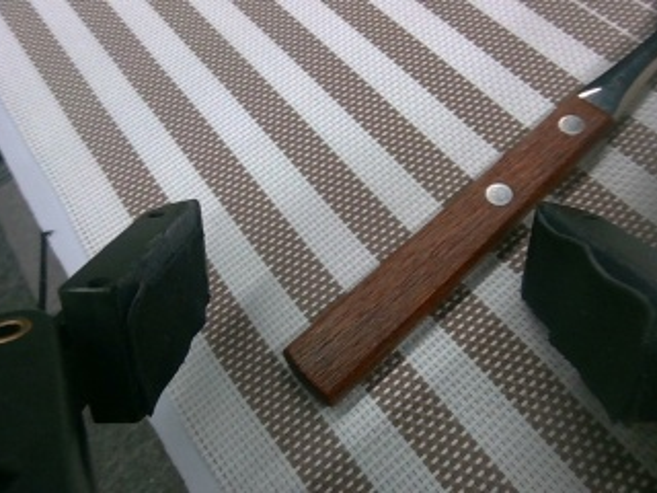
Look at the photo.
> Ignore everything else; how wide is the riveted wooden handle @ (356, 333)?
Somewhere near 13 mm.
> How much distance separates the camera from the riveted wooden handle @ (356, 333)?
95 mm, roughly.
